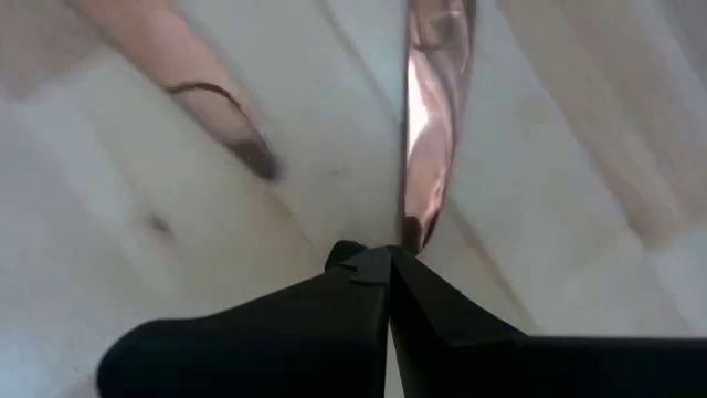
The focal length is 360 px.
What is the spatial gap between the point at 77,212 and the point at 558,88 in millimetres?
147

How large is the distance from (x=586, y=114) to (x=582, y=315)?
64mm

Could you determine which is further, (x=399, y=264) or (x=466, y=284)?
(x=466, y=284)

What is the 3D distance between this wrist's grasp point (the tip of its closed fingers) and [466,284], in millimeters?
25

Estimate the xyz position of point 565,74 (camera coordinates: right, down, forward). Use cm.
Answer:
(6.4, -3.9, 10.9)

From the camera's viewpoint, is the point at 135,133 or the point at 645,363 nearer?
the point at 645,363

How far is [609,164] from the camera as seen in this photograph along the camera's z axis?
112 millimetres

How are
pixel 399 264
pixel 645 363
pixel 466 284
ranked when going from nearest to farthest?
pixel 645 363 < pixel 399 264 < pixel 466 284

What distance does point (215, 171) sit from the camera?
4.05 inches

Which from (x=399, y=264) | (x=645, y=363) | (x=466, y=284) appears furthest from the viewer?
(x=466, y=284)

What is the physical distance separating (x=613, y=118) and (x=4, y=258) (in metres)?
0.185

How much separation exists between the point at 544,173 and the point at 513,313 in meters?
0.045

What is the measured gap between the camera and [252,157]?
0.104 metres

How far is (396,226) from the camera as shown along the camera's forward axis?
0.356 ft

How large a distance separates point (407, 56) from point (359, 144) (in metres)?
0.029

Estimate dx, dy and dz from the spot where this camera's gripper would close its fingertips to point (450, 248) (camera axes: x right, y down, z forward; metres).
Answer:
(0.018, -0.004, 0.001)

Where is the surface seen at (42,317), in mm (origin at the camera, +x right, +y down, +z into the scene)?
(-90, 34, 102)

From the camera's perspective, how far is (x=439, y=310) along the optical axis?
0.220 feet

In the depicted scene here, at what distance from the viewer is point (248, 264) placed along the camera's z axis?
10.6 centimetres

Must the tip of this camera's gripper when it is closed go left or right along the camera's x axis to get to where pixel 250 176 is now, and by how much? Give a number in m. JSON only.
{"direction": "left", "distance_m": 0.041}

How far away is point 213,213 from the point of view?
10.4 cm

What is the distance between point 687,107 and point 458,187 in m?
0.079

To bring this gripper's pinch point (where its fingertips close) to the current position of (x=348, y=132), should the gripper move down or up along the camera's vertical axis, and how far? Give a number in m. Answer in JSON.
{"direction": "up", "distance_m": 0.039}

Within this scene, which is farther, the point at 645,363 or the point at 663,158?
the point at 663,158

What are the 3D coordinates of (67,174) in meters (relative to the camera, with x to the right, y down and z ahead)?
(-0.081, -0.008, 0.100)

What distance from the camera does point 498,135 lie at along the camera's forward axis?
109mm

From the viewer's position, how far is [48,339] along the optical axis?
0.336ft
